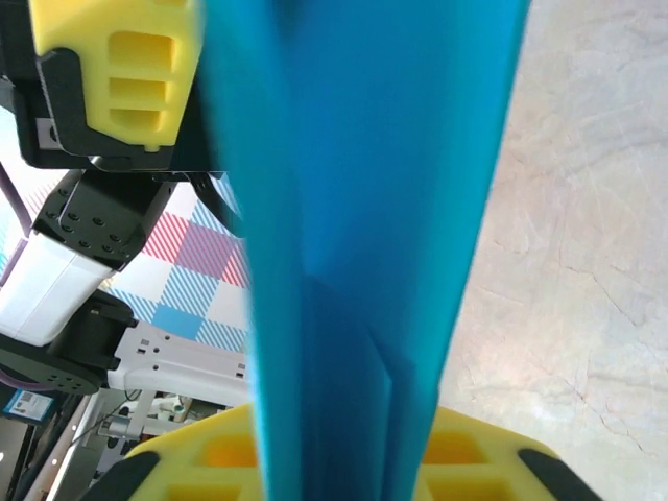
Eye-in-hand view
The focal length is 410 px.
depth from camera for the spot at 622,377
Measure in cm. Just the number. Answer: 29.1
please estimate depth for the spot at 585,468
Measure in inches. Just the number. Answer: 11.5
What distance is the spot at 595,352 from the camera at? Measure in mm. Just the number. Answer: 315
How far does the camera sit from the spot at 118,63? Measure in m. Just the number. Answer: 0.075
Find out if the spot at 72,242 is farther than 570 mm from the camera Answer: No.
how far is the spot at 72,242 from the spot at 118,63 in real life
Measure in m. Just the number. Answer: 0.211
